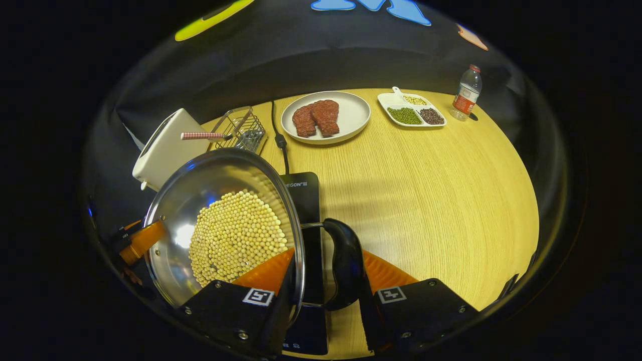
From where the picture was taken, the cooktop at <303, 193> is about 7.5in away.
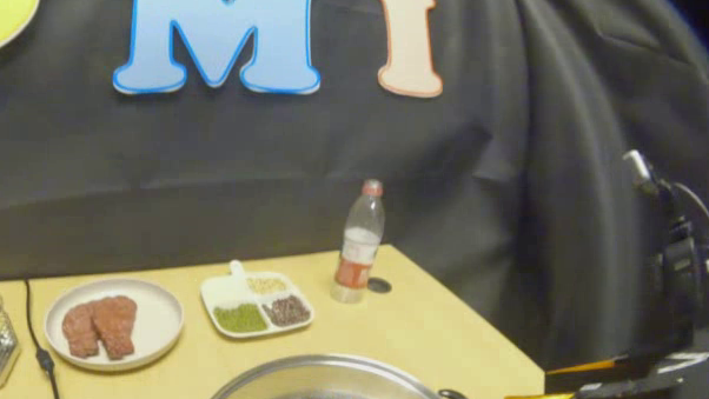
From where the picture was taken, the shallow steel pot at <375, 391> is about 15.4in away.
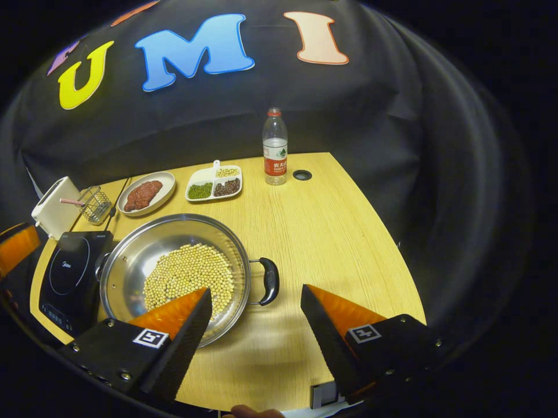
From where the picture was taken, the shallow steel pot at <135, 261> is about 10.4in away.
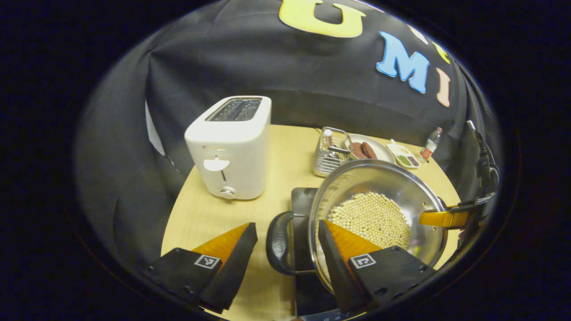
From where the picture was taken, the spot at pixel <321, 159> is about 14.8in away.
